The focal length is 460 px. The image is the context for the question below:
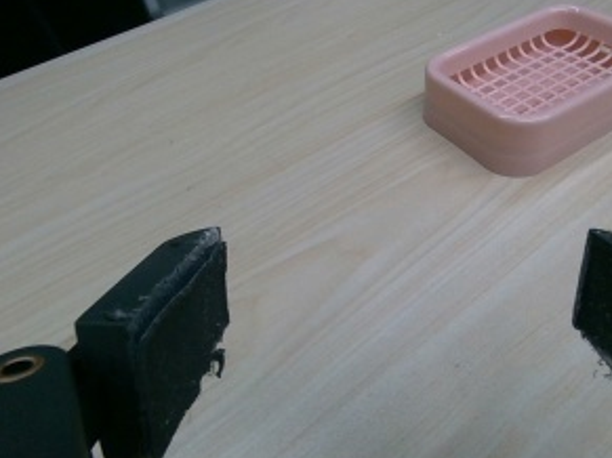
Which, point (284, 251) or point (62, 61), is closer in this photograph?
point (284, 251)

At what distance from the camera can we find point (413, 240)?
215mm

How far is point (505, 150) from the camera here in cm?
21.9

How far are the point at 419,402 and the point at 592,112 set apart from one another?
0.169 meters

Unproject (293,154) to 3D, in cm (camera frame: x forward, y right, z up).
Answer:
(27.4, -0.7, 4.4)

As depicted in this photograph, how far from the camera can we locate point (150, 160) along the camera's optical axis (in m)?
0.297

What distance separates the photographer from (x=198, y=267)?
86 millimetres

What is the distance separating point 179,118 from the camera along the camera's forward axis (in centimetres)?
32.2

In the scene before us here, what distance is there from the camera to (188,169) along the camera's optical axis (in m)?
0.284

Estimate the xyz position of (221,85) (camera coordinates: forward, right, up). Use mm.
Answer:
(341, -60, 105)

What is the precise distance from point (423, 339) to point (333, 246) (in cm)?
6.4

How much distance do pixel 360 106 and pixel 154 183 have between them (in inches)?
5.33

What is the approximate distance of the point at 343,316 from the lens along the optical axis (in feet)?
0.644

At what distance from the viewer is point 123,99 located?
0.352 metres

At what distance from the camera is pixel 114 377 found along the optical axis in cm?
6.8

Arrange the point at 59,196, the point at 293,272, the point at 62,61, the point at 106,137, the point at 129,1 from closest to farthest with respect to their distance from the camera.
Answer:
the point at 293,272, the point at 59,196, the point at 106,137, the point at 62,61, the point at 129,1

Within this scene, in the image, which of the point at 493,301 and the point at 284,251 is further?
the point at 284,251

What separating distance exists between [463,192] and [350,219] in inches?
2.38

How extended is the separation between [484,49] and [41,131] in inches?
12.06

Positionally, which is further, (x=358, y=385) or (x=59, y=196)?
(x=59, y=196)

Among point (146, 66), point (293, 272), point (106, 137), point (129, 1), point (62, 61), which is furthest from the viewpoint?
point (129, 1)

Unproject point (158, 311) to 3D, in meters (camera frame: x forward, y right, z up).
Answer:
(0.072, -0.022, -0.013)

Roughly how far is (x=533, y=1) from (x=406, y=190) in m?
0.237
